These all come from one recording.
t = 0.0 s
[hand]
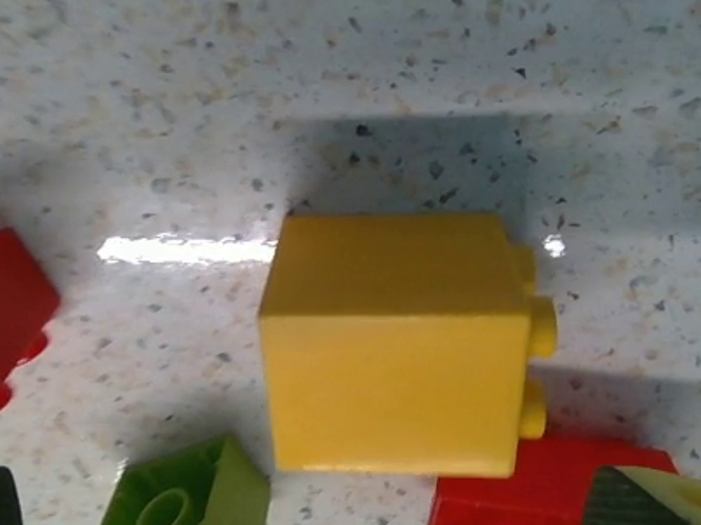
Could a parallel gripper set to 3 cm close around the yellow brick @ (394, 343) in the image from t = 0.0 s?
no

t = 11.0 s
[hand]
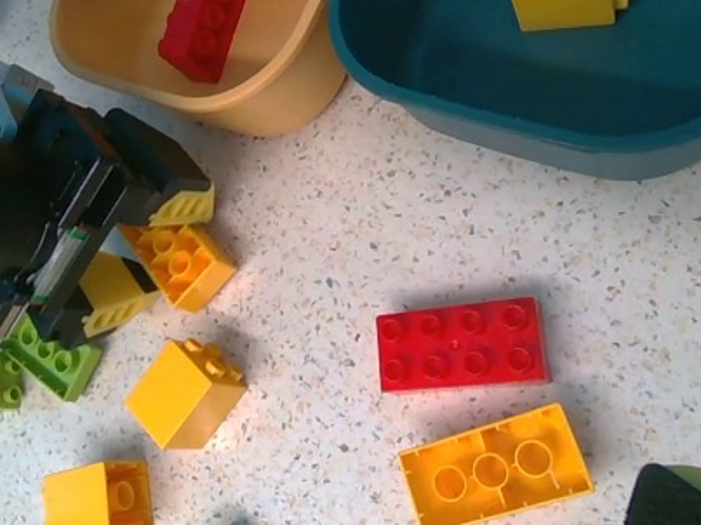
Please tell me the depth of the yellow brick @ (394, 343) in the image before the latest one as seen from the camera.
Around 9.7 cm.

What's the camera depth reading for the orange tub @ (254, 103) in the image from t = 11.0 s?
About 29.6 cm.

